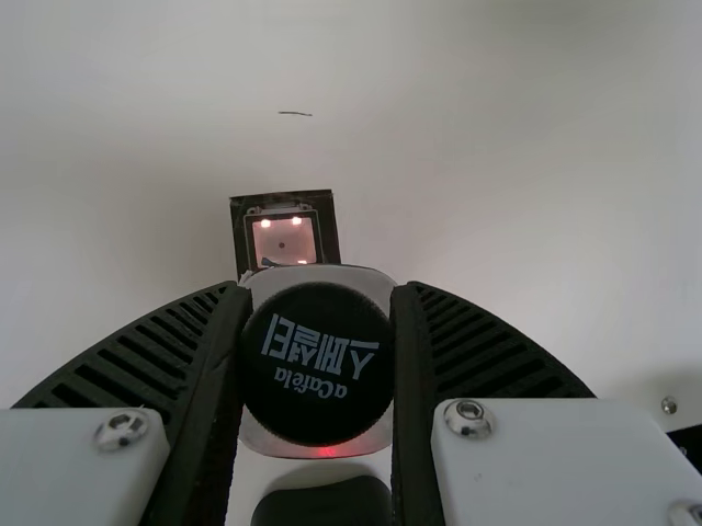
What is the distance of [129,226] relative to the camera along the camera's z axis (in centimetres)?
27.6

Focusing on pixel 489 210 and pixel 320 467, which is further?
pixel 489 210

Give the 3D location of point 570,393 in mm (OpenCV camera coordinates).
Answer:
(41, 26, 79)

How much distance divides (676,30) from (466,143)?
0.753ft

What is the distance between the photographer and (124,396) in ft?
0.27

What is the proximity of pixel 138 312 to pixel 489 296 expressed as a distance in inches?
9.55

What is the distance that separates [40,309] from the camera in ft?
0.86

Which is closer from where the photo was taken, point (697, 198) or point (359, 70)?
point (359, 70)

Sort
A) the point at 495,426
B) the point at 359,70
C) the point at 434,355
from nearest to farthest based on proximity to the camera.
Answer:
the point at 495,426, the point at 434,355, the point at 359,70

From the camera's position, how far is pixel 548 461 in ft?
0.20

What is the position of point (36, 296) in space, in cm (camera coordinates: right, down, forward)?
(-19.5, 2.5, 26.2)

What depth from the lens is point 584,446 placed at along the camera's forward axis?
0.205 ft

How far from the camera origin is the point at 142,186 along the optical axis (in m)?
0.28

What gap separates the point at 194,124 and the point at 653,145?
0.36 m

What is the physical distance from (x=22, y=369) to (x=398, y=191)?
26.7cm

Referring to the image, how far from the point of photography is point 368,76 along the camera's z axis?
0.32m

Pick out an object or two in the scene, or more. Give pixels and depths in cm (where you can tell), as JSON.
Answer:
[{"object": "round black cap", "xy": [316, 378], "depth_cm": 10.2}, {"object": "square lit window", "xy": [282, 236]}, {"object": "coffee bottle", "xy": [316, 356], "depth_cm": 10.3}]

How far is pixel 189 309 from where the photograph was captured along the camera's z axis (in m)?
0.11
